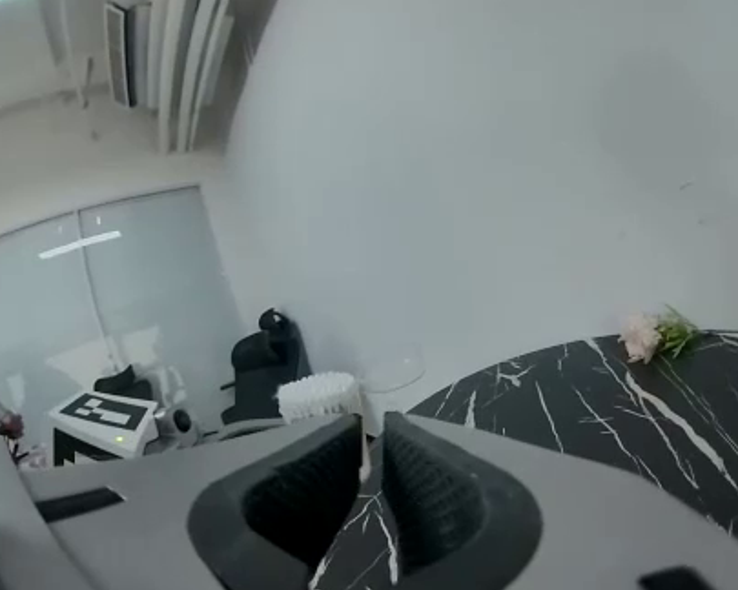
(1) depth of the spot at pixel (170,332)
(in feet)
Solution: 6.8
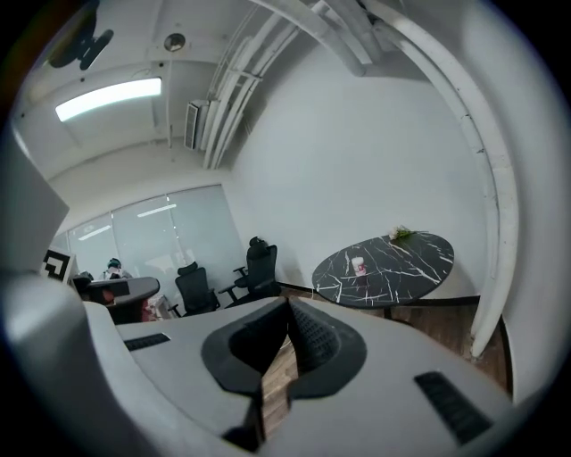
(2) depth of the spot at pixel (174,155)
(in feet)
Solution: 7.2
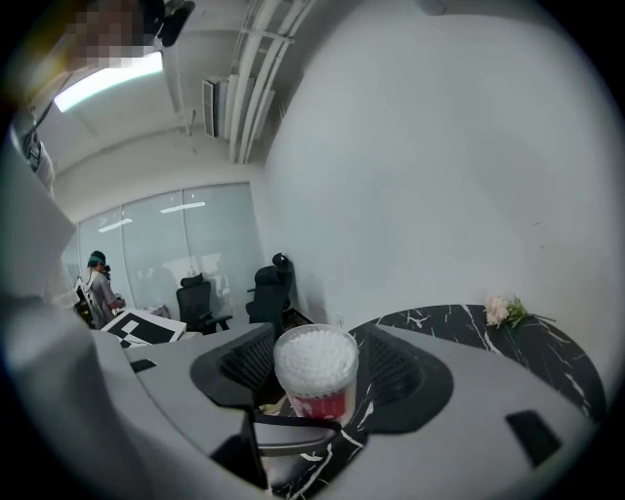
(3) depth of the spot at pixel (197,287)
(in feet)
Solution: 5.8
